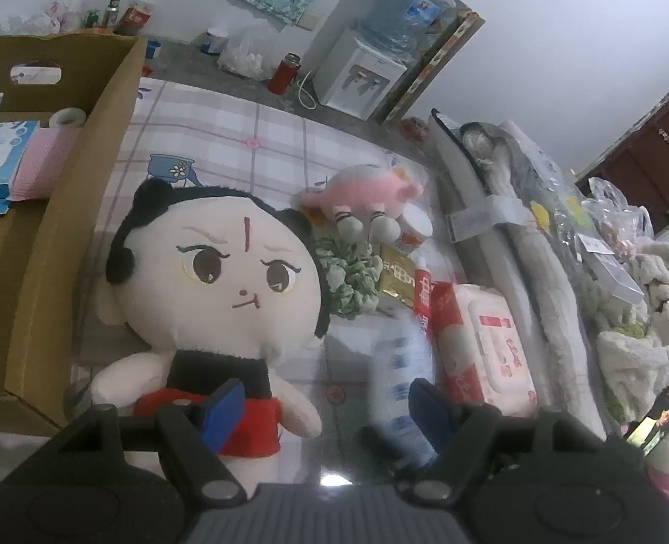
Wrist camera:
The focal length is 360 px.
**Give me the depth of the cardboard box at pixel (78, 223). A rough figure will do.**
Approximately 0.21 m.

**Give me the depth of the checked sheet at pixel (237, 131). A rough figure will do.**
Approximately 0.44 m.

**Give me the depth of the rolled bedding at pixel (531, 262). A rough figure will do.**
Approximately 0.45 m.

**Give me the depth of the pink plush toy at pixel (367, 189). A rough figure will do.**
Approximately 0.37 m.

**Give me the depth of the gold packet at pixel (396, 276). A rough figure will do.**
Approximately 0.39 m.

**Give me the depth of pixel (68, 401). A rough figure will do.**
Approximately 0.19 m.

